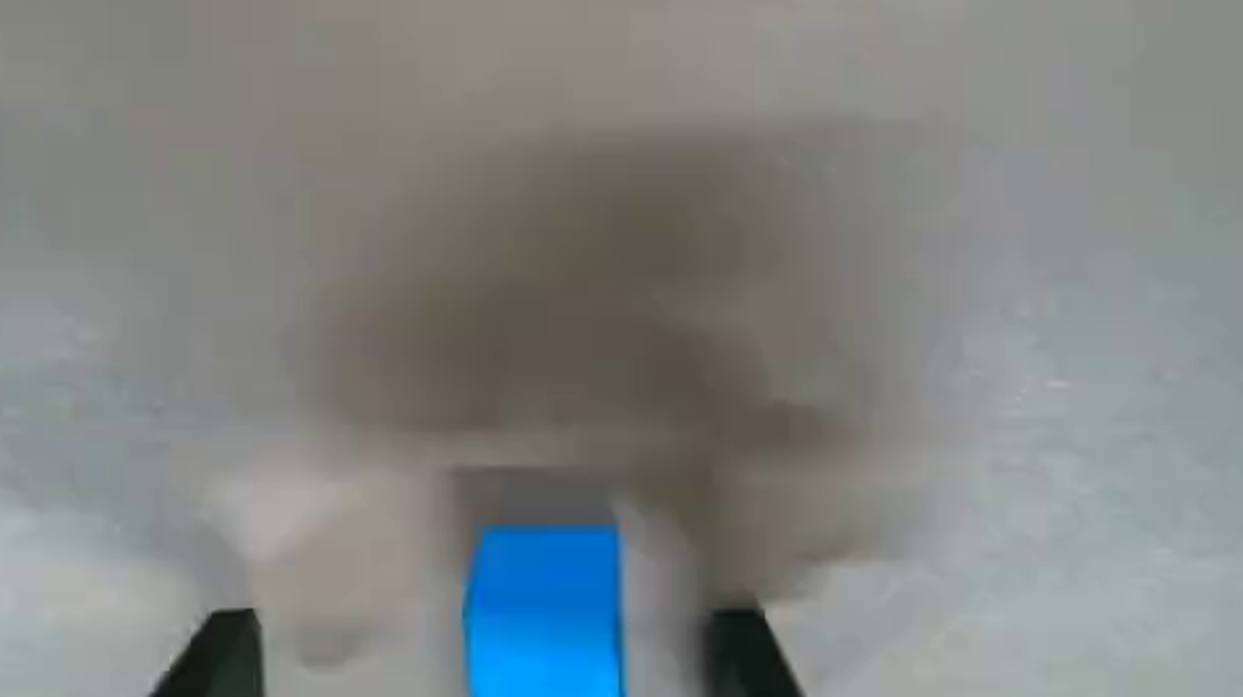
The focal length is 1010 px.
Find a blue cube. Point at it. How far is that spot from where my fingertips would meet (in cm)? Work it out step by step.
Where the fingertips would meet: pixel (493, 632), depth ≈ 15.6 cm
Blue cube: pixel (549, 656), depth ≈ 12.0 cm
Ahead = object depth - fingertip depth = 12.0 - 15.6 = -3.6 cm
Right of the fingertips ≈ 0.9 cm
Down from the fingertips ≈ -0.9 cm
Straight-line distance = √(ahead² + right² + down²) = √((-3.6)² + 0.9² + (-0.9)²) = 3.8 cm
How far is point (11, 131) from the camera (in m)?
0.135
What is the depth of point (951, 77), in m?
0.123
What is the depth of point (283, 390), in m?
0.142
